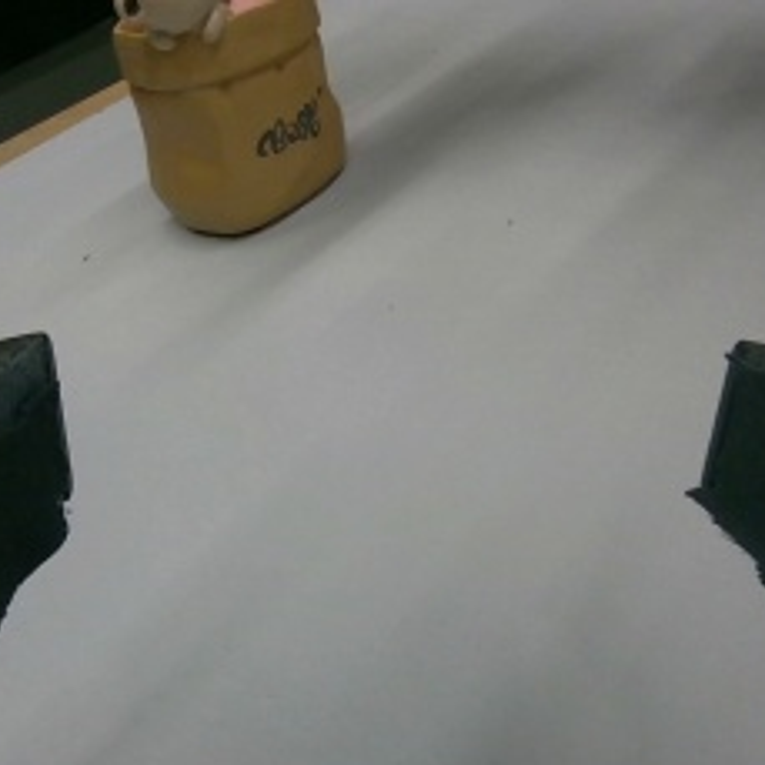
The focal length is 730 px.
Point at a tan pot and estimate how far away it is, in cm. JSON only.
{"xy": [232, 98], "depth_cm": 25.8}
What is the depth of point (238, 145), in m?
0.268
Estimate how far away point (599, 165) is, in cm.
27.6
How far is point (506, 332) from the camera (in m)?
0.219
